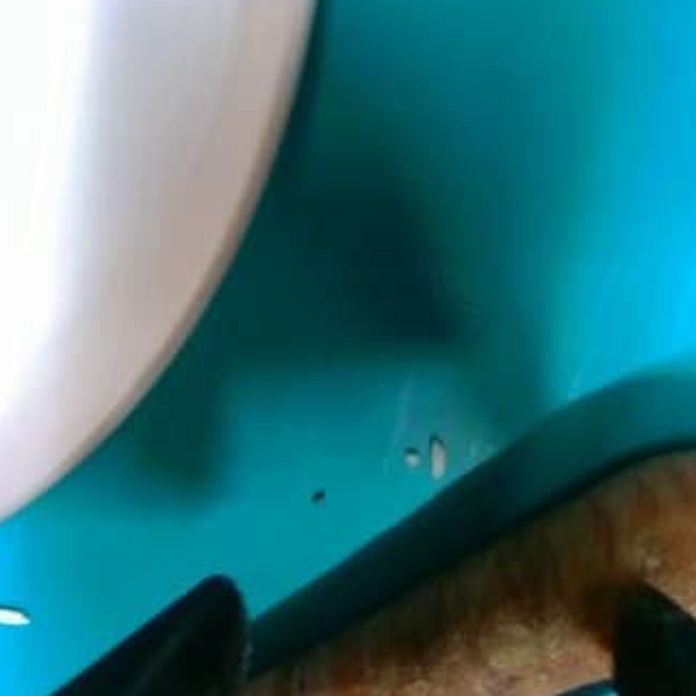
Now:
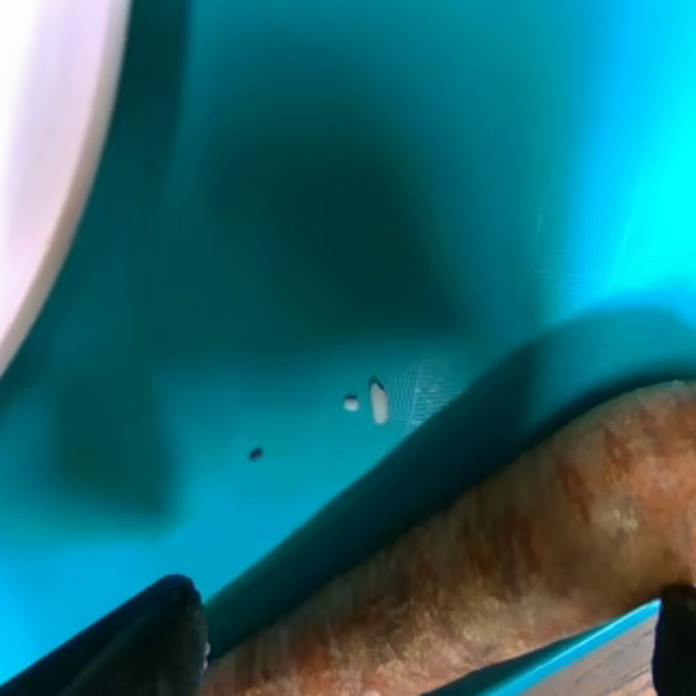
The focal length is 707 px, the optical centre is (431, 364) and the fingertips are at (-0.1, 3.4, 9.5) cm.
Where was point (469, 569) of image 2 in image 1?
[501, 594]
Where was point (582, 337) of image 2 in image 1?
[619, 404]
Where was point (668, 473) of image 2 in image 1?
[692, 520]
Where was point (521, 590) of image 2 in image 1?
[546, 619]
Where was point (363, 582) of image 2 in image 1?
[402, 606]
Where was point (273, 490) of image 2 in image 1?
[325, 523]
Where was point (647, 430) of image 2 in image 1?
[676, 482]
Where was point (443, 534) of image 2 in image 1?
[480, 564]
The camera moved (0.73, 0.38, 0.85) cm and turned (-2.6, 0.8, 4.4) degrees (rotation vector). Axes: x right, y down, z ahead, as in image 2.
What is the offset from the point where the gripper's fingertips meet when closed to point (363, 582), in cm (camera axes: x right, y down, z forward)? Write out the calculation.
In image 1: (402, 606)
Lens distortion: small
With the camera's turn undone = (402, 606) rotated by (2.6, -0.8, -4.4) degrees = (410, 573)
Shift in x = 410 - 363 = 47 px
Pixels from centre = 410 - 431 = -21 px
Depth = (focal length · move right - pixels from centre · move ahead) / shift = (707 · 0.73 - (-21) · 0.85) / 47 = (516.11 - (-17.85)) / 47 = 533.96 / 47 = 11.4 cm
Right of the camera = (x - centre x) · depth / focal length = (363 - 431) · 11.4 / 707 = -1.1 cm
Down from the camera = (y - centre y) · depth / focal length = (582 - 364) · 11.4 / 707 = 3.5 cm
From the fingertips = (right, down, depth) - fingertips = (-1.1, 3.5, 11.4) - (-0.1, 3.4, 9.5) = (-1.0, 0.1, 1.9) cm
Would the fingertips close on that exact spot? no
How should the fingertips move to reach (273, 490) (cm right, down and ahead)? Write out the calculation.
In image 1: (325, 523)
Lens distortion: small
With the camera's turn undone = (325, 523) rotated by (2.6, -0.8, -4.4) degrees = (327, 498)
Shift in x = 327 - 273 = 54 px
Pixels from centre = 327 - 431 = -104 px
Depth = (focal length · move right - pixels from centre · move ahead) / shift = (707 · 0.73 - (-104) · 0.85) / 54 = (516.11 - (-88.4)) / 54 = 604.51 / 54 = 11.2 cm
Right of the camera = (x - centre x) · depth / focal length = (273 - 431) · 11.2 / 707 = -2.5 cm
Down from the camera = (y - centre y) · depth / focal length = (490 - 364) · 11.2 / 707 = 2.0 cm
From the fingertips = (right, down, depth) - fingertips = (-2.5, 2.0, 11.2) - (-0.1, 3.4, 9.5) = (-2.4, -1.4, 1.7) cm
Would the fingertips close on that exact spot? no
